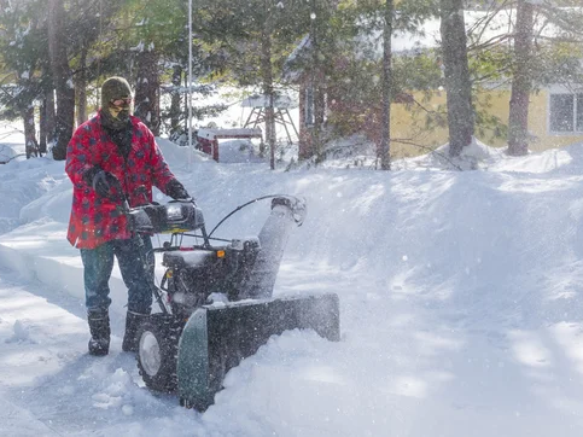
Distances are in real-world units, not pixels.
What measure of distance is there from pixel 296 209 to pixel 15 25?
845 inches

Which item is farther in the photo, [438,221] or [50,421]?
[438,221]

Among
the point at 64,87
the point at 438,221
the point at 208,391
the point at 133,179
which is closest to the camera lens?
the point at 208,391

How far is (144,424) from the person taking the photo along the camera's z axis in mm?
4727

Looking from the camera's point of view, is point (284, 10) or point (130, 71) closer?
point (284, 10)

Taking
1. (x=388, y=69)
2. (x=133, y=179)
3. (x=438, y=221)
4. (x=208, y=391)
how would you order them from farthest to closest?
(x=388, y=69)
(x=438, y=221)
(x=133, y=179)
(x=208, y=391)

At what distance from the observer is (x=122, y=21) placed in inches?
1007

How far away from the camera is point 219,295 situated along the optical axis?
5.47 metres

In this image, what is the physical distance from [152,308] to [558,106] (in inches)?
807

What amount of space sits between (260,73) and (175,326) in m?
12.4

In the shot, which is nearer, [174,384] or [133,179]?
[174,384]

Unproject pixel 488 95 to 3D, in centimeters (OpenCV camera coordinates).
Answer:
(398, -248, 1825)

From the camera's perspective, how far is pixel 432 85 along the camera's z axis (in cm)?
1543

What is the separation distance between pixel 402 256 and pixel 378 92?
6847 mm

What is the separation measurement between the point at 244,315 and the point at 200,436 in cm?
75

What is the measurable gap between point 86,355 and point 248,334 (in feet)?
6.14

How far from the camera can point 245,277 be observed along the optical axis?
17.5 ft

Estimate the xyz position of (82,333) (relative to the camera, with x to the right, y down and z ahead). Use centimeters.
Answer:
(-161, 89, 706)

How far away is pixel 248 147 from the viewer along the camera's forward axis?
67.4 feet

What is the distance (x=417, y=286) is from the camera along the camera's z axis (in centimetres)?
808

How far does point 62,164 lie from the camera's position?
21986 mm

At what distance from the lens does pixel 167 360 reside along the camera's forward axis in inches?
204

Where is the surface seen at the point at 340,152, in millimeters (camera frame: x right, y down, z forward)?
(899, -1195, 16452)
